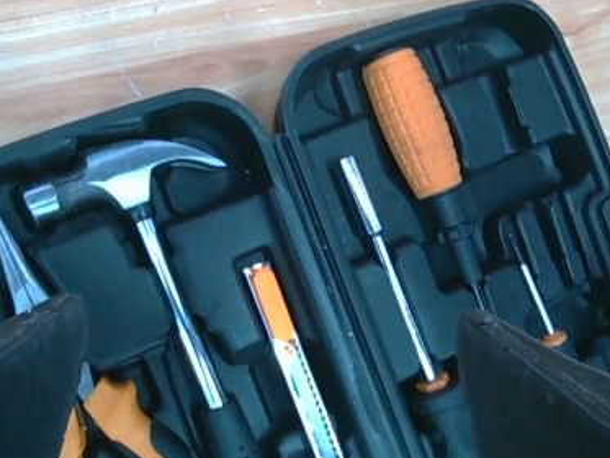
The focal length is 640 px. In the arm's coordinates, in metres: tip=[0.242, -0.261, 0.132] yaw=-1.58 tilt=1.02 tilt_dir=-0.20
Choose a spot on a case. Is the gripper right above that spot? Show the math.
Case: pixel (543, 180)
Where the gripper would land: (194, 316)
Gap right in the image ≈ 0.167 m
Gap up in the image ≈ 0.069 m
Image right, in the arm's axes = (cos(yaw), sin(yaw)) = (cos(-1.58), sin(-1.58)) = (-0.009, -1.000)
Image up, in the arm's axes = (-sin(yaw), cos(yaw)) = (1.000, -0.009)
Move = gap right × image right + gap up × image up = 0.167 × (-0.009, -1.000) + 0.069 × (1.000, -0.009) = (0.067, -0.168) m
Target = tip + move = (0.242, -0.261) + (0.067, -0.168) = (0.309, -0.429) m
Length of the move = √(0.067² + (-0.168)²) = 0.181 m
Lined up (within 0.02 m)? 0.181 ≥ 0.02, so no
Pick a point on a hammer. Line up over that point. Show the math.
Hammer: pixel (115, 175)
Where the gripper would land: (194, 316)
Gap right in the image ≈ -0.031 m
Gap up in the image ≈ 0.050 m
Image right, in the arm's axes = (cos(yaw), sin(yaw)) = (cos(-1.58), sin(-1.58)) = (-0.009, -1.000)
Image up, in the arm's axes = (-sin(yaw), cos(yaw)) = (1.000, -0.009)
Move = gap right × image right + gap up × image up = -0.031 × (-0.009, -1.000) + 0.050 × (1.000, -0.009) = (0.050, 0.031) m
Target = tip + move = (0.242, -0.261) + (0.050, 0.031) = (0.292, -0.230) m
Length of the move = √(0.050² + 0.031²) = 0.059 m
Lined up before moving (within 0.02 m)? 0.059 ≥ 0.02, so no
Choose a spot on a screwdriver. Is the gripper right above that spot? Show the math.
Screwdriver: pixel (409, 110)
Where the gripper would land: (194, 316)
Gap right in the image ≈ 0.084 m
Gap up in the image ≈ 0.086 m
Image right, in the arm's axes = (cos(yaw), sin(yaw)) = (cos(-1.58), sin(-1.58)) = (-0.009, -1.000)
Image up, in the arm's axes = (-sin(yaw), cos(yaw)) = (1.000, -0.009)
Move = gap right × image right + gap up × image up = 0.084 × (-0.009, -1.000) + 0.086 × (1.000, -0.009) = (0.085, -0.085) m
Target = tip + move = (0.242, -0.261) + (0.085, -0.085) = (0.327, -0.346) m
Length of the move = √(0.085² + (-0.085)²) = 0.120 m
Lined up (within 0.02 m)? 0.120 ≥ 0.02, so no
